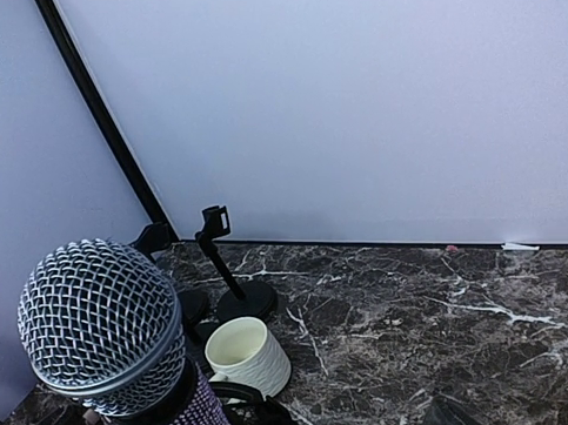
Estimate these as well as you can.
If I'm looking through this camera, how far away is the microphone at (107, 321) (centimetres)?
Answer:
10.6 centimetres
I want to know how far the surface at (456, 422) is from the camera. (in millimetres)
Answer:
81 millimetres
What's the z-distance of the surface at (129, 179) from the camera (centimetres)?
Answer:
98.7 centimetres
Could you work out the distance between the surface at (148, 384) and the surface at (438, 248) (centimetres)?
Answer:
62.3 centimetres
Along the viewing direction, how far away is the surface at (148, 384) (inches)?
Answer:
4.3 inches
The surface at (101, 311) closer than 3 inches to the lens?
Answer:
Nope
